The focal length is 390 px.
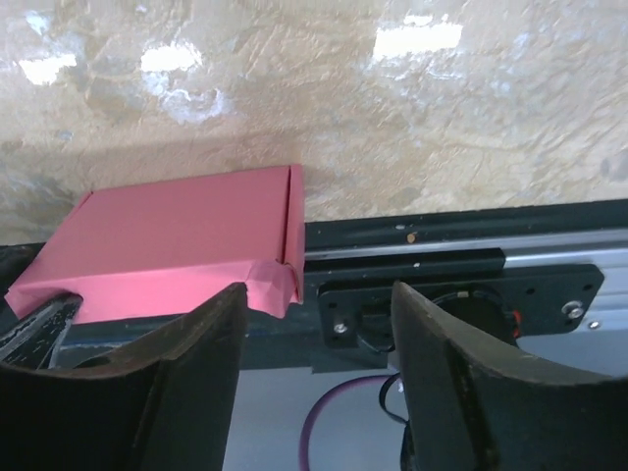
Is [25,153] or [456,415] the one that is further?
[25,153]

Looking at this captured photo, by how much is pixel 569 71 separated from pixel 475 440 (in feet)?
0.620

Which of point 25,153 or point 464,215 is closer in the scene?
point 25,153

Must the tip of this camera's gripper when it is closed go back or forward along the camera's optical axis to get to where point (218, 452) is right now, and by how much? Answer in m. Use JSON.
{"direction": "back", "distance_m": 0.046}

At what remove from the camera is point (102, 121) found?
0.196 metres

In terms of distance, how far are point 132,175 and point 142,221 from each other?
44 millimetres

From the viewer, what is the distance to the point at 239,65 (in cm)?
18.0

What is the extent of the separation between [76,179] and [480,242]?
261mm

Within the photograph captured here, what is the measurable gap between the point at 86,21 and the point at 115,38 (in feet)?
0.040

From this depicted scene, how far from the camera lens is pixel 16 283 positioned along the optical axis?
0.534 ft

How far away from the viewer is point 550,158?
0.215 meters

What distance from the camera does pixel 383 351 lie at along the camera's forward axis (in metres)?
0.323

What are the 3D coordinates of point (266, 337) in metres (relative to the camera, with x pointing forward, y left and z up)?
(0.309, 0.044, -0.076)

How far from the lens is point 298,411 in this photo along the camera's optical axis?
38.6 cm

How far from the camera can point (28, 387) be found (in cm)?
4.1

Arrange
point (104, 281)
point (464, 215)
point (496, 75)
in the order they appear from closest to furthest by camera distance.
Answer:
point (104, 281)
point (496, 75)
point (464, 215)

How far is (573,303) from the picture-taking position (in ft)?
0.942

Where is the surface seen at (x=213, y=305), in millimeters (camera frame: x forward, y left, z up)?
(112, 31, -19)

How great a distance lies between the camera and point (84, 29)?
169 millimetres

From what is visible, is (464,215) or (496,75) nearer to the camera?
(496,75)

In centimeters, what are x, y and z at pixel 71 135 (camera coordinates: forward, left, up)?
(20.2, 13.2, 5.6)

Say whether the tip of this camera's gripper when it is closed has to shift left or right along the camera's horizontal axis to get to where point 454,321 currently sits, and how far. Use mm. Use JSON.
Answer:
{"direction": "right", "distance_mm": 36}

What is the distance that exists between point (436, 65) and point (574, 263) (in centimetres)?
18.2

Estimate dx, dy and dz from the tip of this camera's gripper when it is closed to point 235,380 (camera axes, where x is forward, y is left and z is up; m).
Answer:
(-0.027, 0.026, -0.026)

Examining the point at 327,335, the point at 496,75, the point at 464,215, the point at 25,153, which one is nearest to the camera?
the point at 496,75

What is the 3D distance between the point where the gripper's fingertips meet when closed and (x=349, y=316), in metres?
0.150

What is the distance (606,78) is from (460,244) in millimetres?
127
